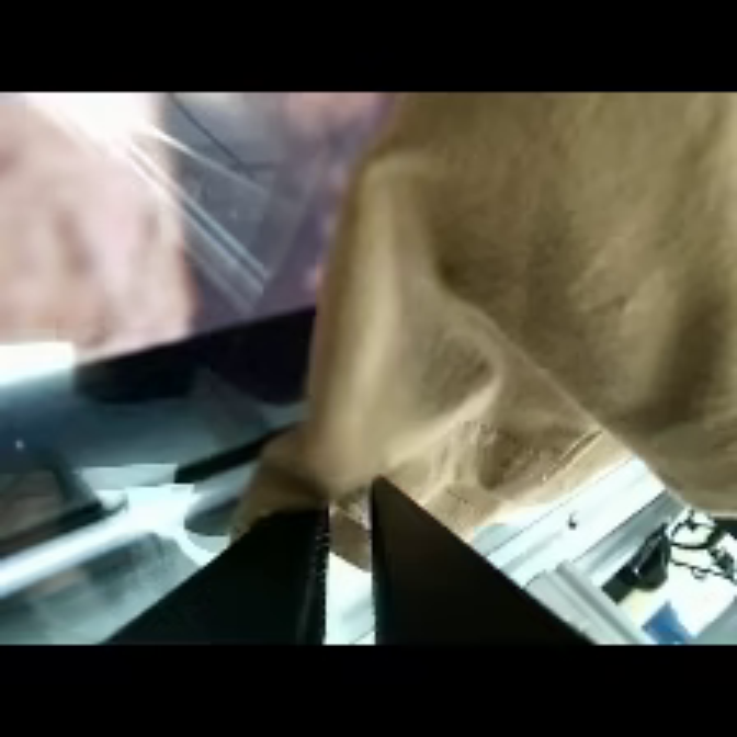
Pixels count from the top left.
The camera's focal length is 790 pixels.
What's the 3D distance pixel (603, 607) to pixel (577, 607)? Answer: 0.012 m.
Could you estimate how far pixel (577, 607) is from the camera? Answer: 0.366 m.
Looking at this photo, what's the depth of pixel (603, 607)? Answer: 0.364 m.
